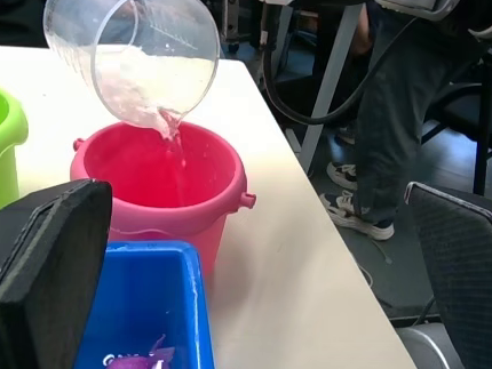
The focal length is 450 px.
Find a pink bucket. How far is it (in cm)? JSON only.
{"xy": [171, 195], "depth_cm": 34.7}
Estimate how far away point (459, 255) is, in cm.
8.0
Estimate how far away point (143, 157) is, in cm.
32.5
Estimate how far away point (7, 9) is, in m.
0.93
